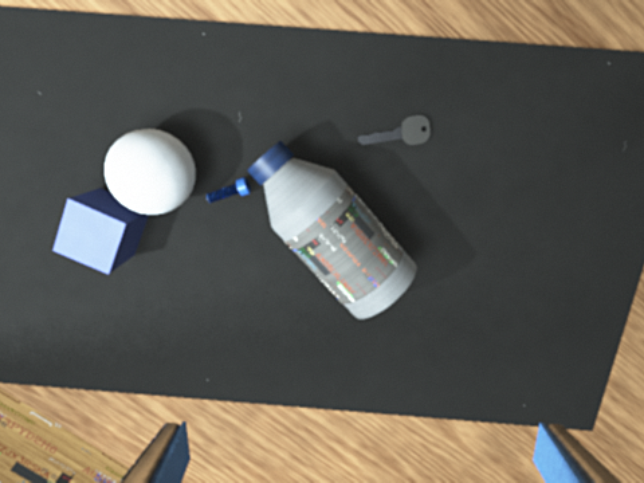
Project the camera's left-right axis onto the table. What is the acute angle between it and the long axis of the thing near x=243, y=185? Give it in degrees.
19°

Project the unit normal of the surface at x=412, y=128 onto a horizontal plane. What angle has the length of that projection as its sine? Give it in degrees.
0°

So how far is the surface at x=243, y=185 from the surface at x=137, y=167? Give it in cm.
7.3 centimetres

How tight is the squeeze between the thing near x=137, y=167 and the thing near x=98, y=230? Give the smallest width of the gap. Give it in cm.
0.9 centimetres

